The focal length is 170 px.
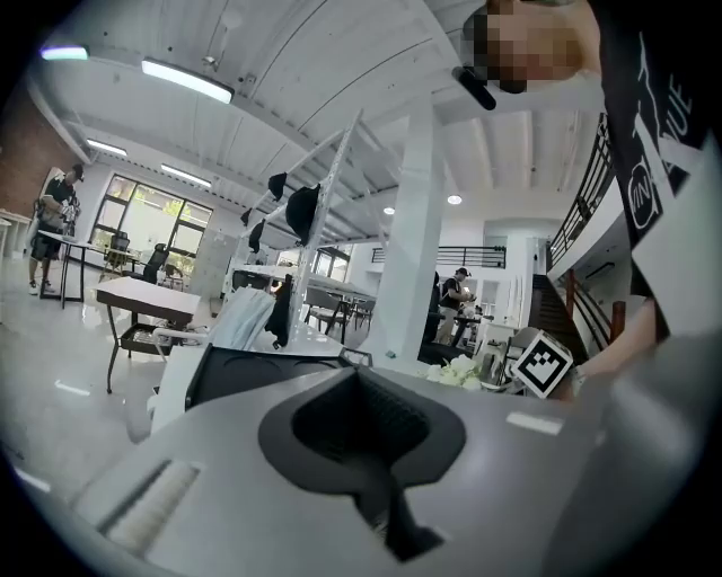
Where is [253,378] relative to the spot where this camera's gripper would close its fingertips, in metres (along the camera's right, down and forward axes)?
(-0.139, 0.068, 0.074)

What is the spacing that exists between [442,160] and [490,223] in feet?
18.743

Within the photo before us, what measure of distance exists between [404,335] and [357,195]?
126.2 centimetres

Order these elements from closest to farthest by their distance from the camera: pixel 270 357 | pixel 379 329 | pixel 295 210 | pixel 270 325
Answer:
pixel 270 357 → pixel 270 325 → pixel 295 210 → pixel 379 329

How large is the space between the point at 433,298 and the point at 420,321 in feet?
2.560

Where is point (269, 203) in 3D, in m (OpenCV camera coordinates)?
(-1.046, -0.983, 1.820)

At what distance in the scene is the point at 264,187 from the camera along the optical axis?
10.435 ft

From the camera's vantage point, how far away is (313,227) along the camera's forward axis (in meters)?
0.653

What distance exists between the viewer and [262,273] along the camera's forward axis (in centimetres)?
97.0

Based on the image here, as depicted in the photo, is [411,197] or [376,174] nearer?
[411,197]

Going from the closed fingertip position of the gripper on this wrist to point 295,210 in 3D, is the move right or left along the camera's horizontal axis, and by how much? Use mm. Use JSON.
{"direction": "left", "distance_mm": 245}

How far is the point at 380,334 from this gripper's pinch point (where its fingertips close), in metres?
0.775

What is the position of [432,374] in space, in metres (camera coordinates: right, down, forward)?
(0.212, 0.249, 0.411)

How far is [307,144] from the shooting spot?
1.854m

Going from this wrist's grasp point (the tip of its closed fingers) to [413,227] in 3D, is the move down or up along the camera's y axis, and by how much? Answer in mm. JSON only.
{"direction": "up", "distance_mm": 361}

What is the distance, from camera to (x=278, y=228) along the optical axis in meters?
1.468

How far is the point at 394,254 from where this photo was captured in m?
0.909

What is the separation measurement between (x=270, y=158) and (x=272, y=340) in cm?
309.5

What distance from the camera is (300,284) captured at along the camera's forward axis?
62.0 centimetres

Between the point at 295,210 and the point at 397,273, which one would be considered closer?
the point at 295,210

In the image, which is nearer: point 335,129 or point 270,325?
point 270,325

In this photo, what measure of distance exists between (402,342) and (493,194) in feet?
21.202

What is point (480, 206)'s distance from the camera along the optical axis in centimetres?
486.1

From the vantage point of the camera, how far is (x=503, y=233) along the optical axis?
4.497m

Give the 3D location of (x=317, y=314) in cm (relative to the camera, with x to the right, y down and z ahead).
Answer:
(-40.4, 33.0, 177.2)

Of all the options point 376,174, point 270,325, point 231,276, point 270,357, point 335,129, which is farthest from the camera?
point 231,276

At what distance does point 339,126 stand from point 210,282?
448.5cm
